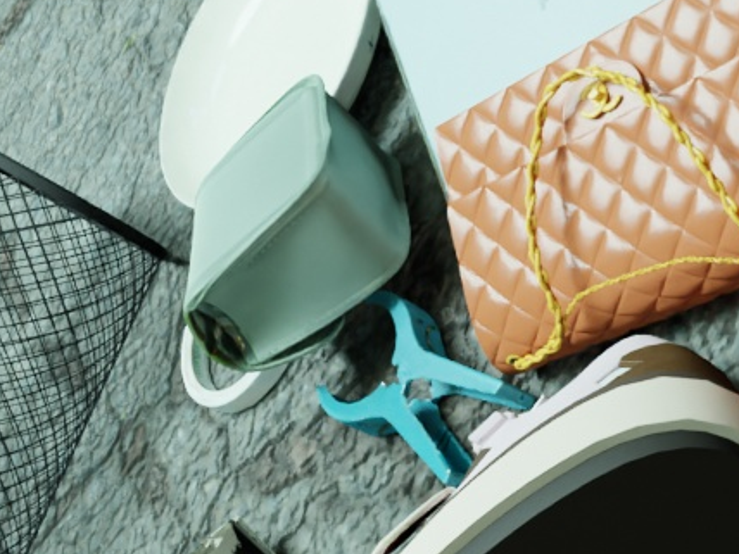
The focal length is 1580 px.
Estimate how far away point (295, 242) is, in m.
0.714
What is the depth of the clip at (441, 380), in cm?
69.5
